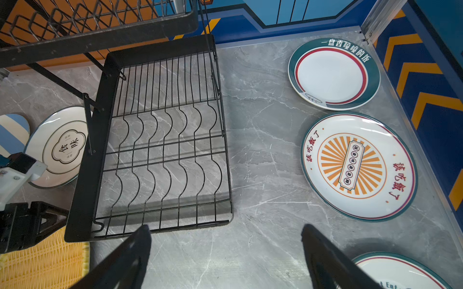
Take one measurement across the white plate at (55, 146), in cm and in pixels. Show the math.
Real size ≈ 18.6 cm
Edge pixels: (51, 114), (62, 184)
Apparent size = √((62 − 51)² + (184 − 114)²) = 71 px
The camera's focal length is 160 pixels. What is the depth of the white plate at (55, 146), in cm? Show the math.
Depth = focal length × real size / apparent size = 160 × 18.6 / 71 = 41.9 cm
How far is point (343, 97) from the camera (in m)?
0.380
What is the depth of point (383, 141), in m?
0.330
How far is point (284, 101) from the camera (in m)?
0.399
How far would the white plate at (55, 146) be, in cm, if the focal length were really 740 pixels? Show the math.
Depth = focal length × real size / apparent size = 740 × 18.6 / 71 = 193.9 cm
